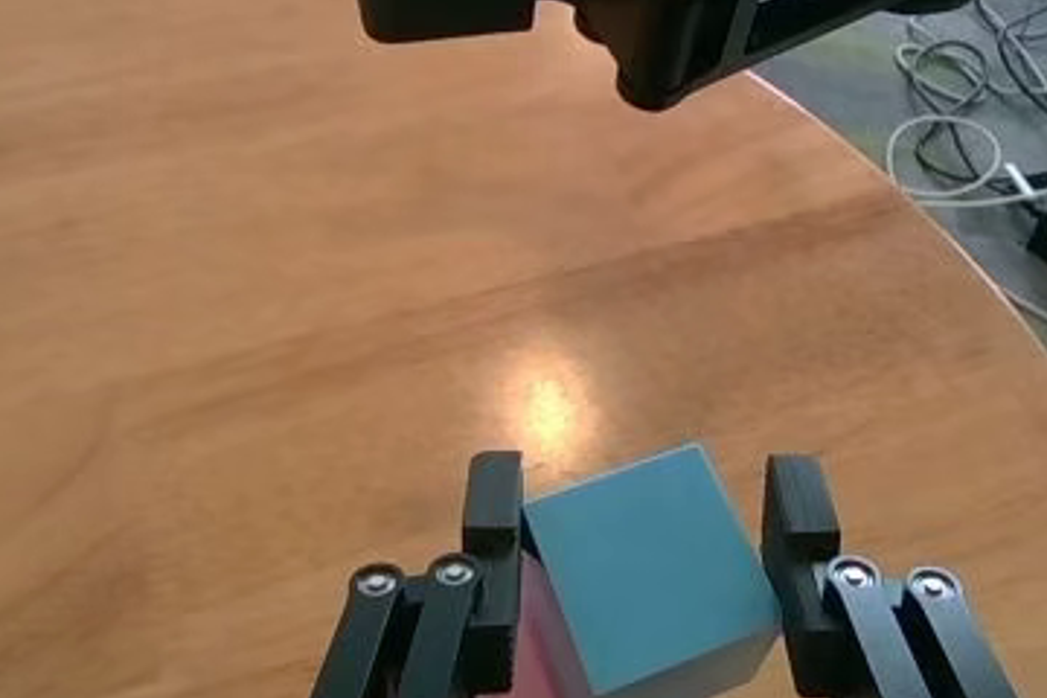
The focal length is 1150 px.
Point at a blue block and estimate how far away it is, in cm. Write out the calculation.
Location: (650, 556)
Edges: (563, 618), (755, 551)
Size in the image = √((755 − 563)² + (618 − 551)²) = 203 px
Real size ≈ 3.0 cm
Depth = focal length × real size / size in the image = 1150 × 3.0 / 203 = 17.0 cm
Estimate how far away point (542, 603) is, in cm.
16.9
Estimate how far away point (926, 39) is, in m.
1.649
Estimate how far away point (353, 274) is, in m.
0.310
